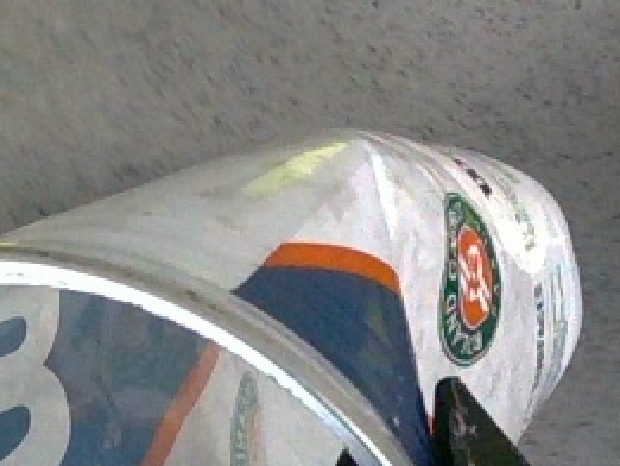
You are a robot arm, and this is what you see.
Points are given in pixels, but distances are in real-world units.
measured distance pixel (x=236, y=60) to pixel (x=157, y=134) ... 1.7 in.
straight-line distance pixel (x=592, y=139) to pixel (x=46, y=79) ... 8.3 in.
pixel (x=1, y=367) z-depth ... 4.8 in.
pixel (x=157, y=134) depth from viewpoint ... 13.2 in.
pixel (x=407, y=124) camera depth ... 14.2 in.
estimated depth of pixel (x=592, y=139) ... 14.8 in.
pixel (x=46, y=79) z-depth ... 13.1 in.
